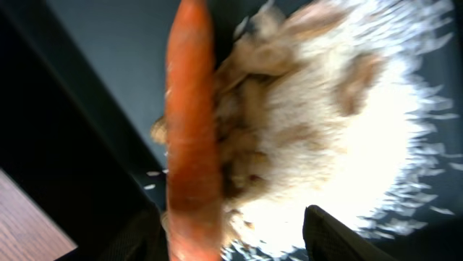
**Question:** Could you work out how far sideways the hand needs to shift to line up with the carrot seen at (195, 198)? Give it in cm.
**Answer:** 1.4cm to the left

